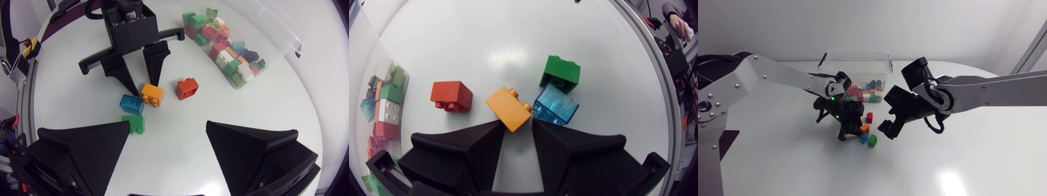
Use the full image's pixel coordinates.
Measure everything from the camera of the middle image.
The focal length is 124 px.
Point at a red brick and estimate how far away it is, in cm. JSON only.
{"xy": [451, 95], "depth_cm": 9.3}
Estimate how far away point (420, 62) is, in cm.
14.7
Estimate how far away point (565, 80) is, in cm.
10.5
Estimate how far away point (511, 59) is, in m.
0.141
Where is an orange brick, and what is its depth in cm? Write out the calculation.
Location: (508, 109)
Edge pixels: (496, 91), (523, 123)
Apparent size = sqrt((523 - 496)^2 + (123 - 91)^2) = 42 px
Physical size ≈ 3.2 cm
Distance from the camera = focal length * physical size / apparent size = 124 * 3.2 / 42 = 9.4 cm
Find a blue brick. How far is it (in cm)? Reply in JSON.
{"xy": [555, 106], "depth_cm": 9.1}
